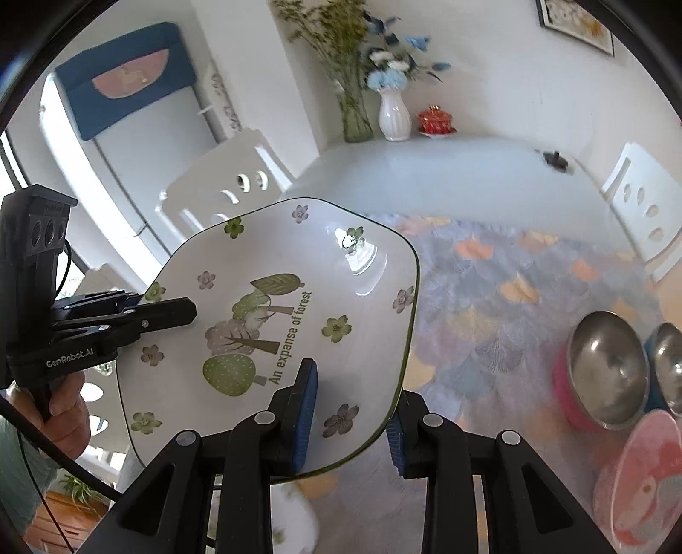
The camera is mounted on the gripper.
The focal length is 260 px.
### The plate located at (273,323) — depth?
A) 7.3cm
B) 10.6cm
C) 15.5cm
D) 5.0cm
C

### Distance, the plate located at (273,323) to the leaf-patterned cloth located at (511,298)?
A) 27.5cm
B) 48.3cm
A

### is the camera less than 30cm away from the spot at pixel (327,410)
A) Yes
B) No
A

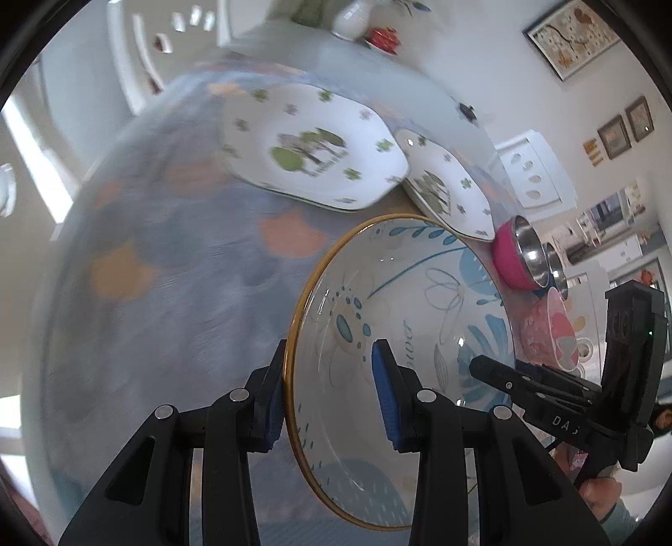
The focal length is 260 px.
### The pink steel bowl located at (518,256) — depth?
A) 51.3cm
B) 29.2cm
B

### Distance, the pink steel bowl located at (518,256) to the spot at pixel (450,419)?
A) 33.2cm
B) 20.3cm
A

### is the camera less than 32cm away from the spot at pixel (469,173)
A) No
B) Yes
A

